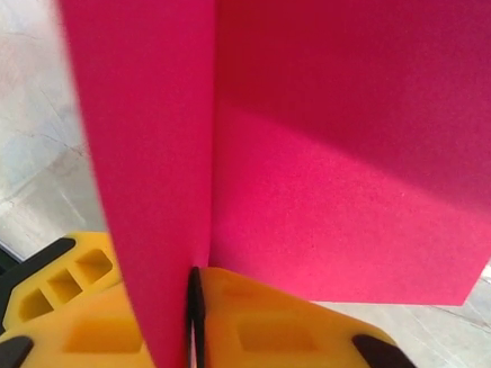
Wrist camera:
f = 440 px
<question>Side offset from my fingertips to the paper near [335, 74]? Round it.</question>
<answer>Roughly 0.03 m right for the paper near [335, 74].</answer>
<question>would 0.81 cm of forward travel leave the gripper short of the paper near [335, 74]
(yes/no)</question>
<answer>Yes.</answer>
